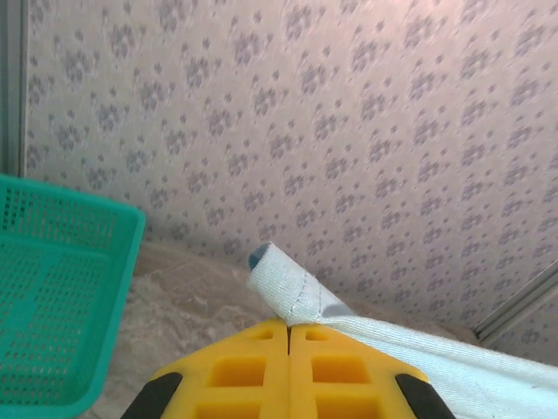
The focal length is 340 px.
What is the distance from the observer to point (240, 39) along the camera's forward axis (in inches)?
20.32

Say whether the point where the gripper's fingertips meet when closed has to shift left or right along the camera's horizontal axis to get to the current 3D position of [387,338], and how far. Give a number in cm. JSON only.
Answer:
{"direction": "right", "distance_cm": 2.7}

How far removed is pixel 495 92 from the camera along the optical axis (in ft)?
1.917

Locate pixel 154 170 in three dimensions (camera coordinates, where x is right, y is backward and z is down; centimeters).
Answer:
(-23.9, -63.6, -7.3)

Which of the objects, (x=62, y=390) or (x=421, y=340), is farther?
(x=62, y=390)

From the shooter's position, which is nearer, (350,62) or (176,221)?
(350,62)

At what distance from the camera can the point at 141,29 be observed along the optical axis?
1.641 feet

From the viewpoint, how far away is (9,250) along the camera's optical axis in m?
0.556

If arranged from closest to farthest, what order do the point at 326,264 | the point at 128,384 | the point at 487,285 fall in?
the point at 128,384, the point at 326,264, the point at 487,285

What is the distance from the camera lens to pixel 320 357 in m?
0.071

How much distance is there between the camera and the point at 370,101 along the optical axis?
0.582 meters

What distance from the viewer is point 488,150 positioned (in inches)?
25.58

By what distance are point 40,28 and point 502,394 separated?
656 millimetres

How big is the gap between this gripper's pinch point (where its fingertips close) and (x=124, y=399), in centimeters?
49.1

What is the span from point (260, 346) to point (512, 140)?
0.732m

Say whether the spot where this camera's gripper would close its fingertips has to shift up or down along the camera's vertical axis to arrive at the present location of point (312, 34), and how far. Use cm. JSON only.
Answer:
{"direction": "up", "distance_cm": 30.2}

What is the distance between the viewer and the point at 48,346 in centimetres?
47.4

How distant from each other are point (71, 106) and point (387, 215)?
2.046 feet

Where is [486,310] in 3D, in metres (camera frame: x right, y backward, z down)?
(0.564, -0.941, 0.278)

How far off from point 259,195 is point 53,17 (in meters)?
0.423

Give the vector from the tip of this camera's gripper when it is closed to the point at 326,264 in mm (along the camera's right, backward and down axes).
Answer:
(100, -709, 93)

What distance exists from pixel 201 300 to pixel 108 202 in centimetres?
24.4

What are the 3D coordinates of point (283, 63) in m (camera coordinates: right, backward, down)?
(0.001, -0.540, -0.232)

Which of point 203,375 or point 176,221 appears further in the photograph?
point 176,221

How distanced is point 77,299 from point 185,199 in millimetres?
252

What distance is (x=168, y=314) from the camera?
59.7 centimetres

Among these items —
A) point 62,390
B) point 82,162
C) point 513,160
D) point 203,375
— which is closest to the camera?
point 203,375
